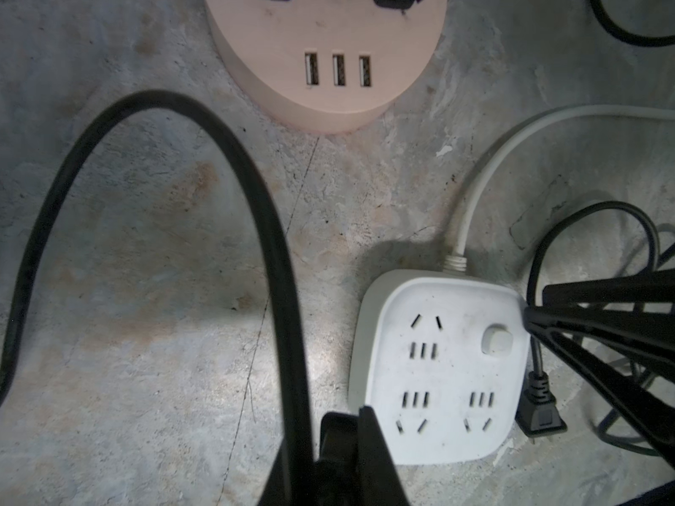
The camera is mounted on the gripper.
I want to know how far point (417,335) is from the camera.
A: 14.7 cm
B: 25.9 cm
A

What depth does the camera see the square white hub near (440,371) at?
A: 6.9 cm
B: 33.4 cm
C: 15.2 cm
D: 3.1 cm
C

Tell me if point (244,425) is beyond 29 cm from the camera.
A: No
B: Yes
A

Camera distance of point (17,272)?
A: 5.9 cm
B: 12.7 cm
B

